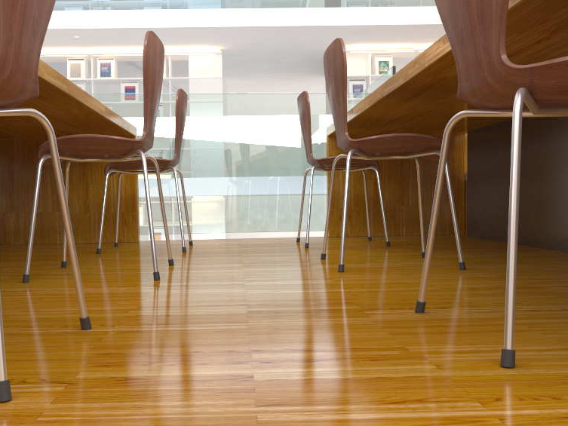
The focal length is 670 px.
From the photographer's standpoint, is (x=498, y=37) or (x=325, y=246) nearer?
(x=498, y=37)

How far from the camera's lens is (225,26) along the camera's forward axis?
325 inches

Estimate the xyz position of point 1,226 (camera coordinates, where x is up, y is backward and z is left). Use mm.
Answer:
(-71, -3443, 1485)

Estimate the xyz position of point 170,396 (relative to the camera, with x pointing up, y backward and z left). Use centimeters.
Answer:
(-21, -74, 13)

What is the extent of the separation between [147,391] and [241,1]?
813 cm

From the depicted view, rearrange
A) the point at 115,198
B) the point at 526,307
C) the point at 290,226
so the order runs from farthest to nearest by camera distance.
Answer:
the point at 290,226
the point at 115,198
the point at 526,307

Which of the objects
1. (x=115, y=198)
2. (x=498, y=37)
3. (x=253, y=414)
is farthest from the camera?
(x=115, y=198)

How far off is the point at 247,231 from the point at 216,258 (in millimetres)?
1223

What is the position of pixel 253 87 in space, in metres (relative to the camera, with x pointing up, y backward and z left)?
(2.38, -12.74, 0.58)

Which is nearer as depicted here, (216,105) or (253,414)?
(253,414)

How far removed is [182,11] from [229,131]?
5050mm

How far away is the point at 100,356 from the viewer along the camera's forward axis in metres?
0.93

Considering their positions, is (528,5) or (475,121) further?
(475,121)

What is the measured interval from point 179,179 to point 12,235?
3.04 ft

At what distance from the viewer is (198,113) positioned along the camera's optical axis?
12.0 ft

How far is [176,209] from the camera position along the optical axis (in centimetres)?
365

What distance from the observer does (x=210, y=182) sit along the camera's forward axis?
12.1 ft

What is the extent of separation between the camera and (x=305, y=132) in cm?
308

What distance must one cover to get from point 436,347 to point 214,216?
2.78 metres

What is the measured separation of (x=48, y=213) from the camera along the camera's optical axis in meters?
3.46

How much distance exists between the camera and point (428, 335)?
1062 millimetres

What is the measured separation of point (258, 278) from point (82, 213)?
1.92 meters

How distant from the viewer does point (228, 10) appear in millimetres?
8256
